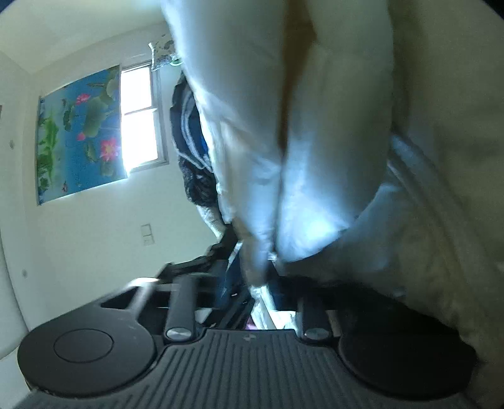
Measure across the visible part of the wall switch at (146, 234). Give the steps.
Actual size ~ 18.6 cm
Edge pixels: (144, 224), (149, 245)
Size in pixels = sqrt((149 - 144)**2 + (245 - 224)**2) = 22 px
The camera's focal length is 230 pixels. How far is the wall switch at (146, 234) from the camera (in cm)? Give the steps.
Distance = focal length * actual size / size in pixels = 230 * 18.6 / 22 = 194.5 cm
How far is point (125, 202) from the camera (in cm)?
188.0
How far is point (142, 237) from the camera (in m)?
1.910
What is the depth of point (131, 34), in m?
1.789
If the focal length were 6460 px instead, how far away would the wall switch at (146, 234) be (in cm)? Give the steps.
Distance = focal length * actual size / size in pixels = 6460 * 18.6 / 22 = 5461.6 cm
